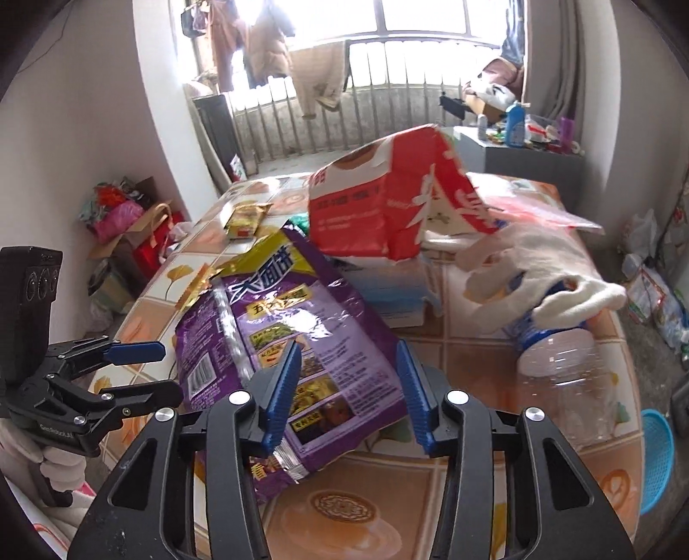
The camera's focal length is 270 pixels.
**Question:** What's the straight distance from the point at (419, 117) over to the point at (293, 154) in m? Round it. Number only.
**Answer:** 1.2

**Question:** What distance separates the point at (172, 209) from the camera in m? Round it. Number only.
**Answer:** 1.0

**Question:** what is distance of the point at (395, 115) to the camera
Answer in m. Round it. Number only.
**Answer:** 1.8

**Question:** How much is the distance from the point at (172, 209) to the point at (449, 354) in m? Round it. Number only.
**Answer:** 1.3

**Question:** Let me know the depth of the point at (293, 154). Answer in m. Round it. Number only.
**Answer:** 2.2

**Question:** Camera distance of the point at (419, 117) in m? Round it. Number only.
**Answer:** 1.8

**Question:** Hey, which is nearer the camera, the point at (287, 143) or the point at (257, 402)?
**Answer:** point at (257, 402)

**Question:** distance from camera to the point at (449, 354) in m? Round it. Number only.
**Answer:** 0.2

